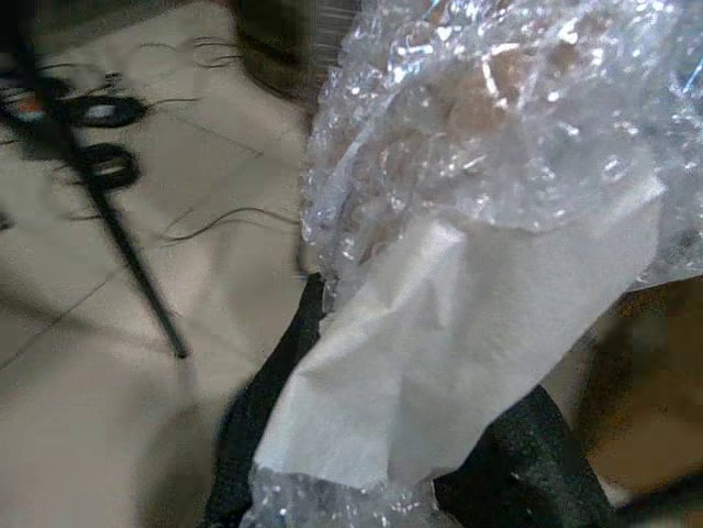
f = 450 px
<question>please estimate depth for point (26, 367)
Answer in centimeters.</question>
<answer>82.7 centimeters.</answer>
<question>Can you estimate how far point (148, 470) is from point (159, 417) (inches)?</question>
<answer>3.4 inches.</answer>
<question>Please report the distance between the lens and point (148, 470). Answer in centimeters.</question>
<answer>73.7 centimeters.</answer>
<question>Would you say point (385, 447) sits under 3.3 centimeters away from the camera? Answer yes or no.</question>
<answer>No.</answer>
